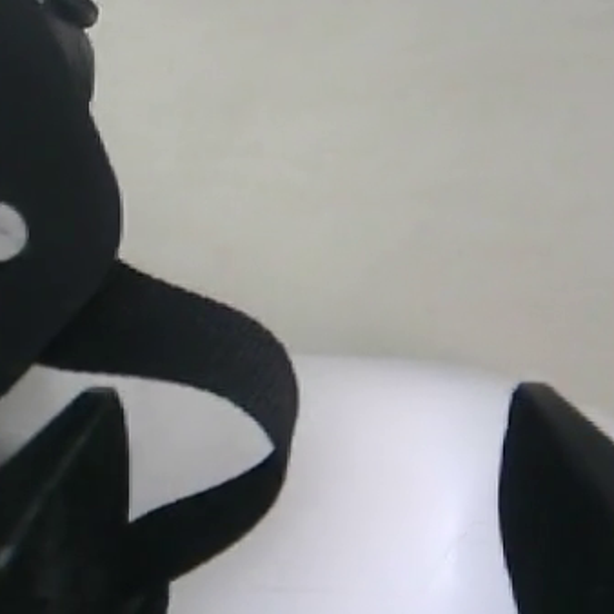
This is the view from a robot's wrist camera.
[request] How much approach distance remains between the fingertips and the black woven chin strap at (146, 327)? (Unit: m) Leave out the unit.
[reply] 0.014
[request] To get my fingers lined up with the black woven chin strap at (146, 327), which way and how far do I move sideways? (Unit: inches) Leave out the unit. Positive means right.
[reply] -1.0
